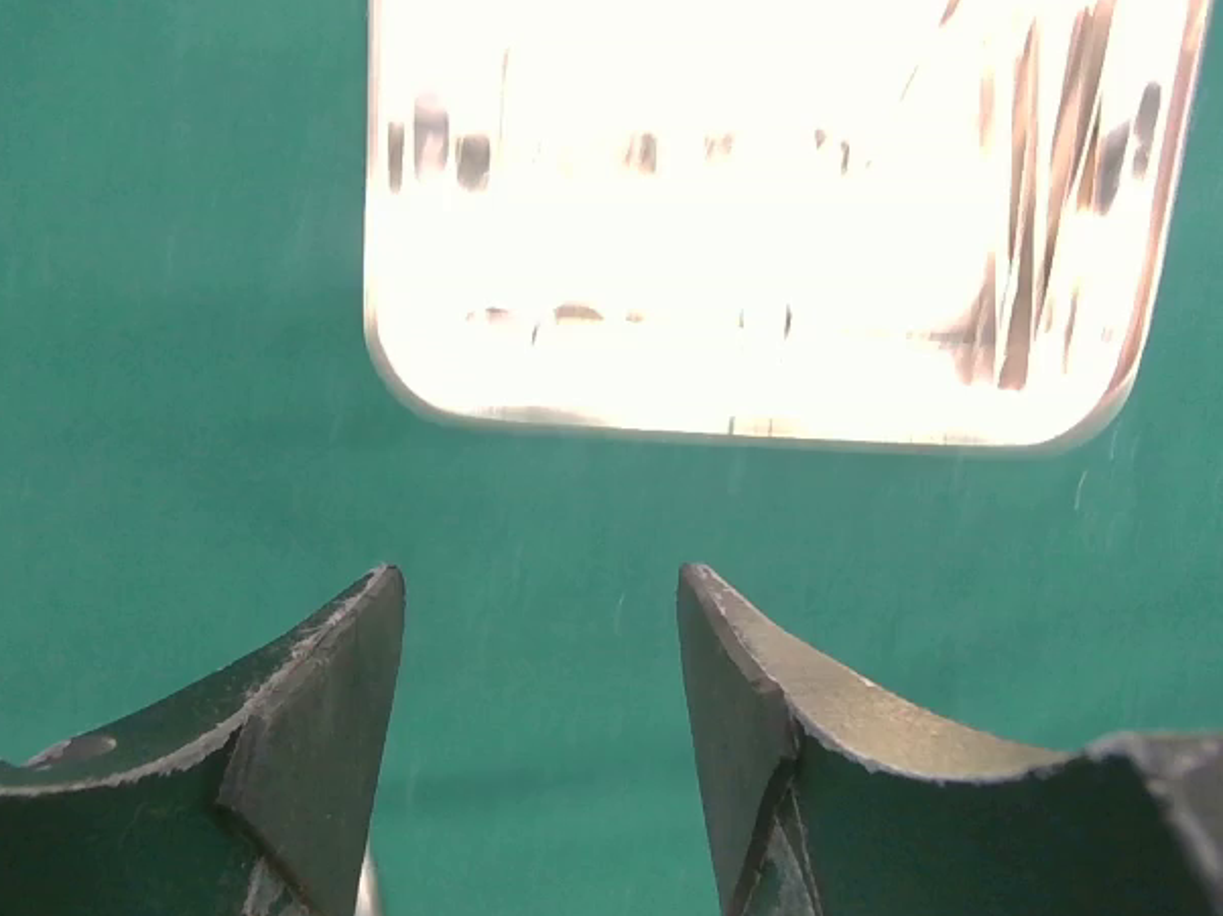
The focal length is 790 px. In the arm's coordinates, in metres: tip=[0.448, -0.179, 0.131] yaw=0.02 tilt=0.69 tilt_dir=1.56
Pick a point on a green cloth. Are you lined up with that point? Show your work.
Green cloth: at (169, 449)
Spot straight below the gripper: (548, 466)
Gap right in the image ≈ -0.123 m
Gap up in the image ≈ 0.005 m
Image right, in the arm's axes = (cos(yaw), sin(yaw)) = (cos(0.02), sin(0.02)) = (1.000, 0.020)
Image up, in the arm's axes = (-sin(yaw), cos(yaw)) = (-0.020, 1.000)
Move = gap right × image right + gap up × image up = -0.123 × (1.000, 0.020) + 0.005 × (-0.020, 1.000) = (-0.123, 0.003) m
New position = tip + move = (0.448, -0.179) + (-0.123, 0.003) = (0.325, -0.176) m
Length of the move = √((-0.123)² + 0.003²) = 0.123 m
Lined up (within 0.02 m)? 0.123 ≥ 0.02, so no
